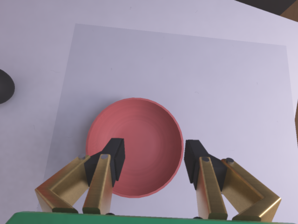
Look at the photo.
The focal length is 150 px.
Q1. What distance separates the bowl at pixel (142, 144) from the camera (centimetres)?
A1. 24.8 cm

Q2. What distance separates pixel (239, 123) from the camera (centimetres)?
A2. 26.8 cm

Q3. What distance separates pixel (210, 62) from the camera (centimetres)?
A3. 28.9 cm

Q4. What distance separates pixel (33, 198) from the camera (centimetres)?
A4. 22.9 cm

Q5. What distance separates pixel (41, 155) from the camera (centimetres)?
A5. 24.1 cm

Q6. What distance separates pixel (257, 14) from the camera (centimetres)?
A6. 31.6 cm

